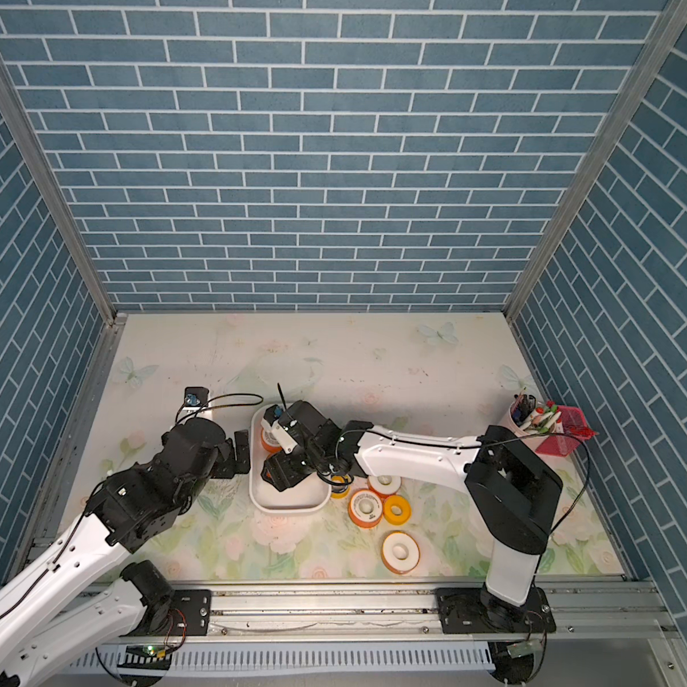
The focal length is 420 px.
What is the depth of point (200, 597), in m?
0.76
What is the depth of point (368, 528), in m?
0.85
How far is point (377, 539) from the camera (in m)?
0.84
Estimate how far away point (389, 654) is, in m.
0.72
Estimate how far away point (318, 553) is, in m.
0.82
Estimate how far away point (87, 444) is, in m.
0.97
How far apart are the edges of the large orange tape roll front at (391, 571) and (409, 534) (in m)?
0.08
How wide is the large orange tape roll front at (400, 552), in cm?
7.4
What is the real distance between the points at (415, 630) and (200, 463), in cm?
53.1
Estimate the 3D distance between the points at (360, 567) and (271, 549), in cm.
17.7
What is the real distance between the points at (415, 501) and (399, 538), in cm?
9.8
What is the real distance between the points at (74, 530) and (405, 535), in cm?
60.7
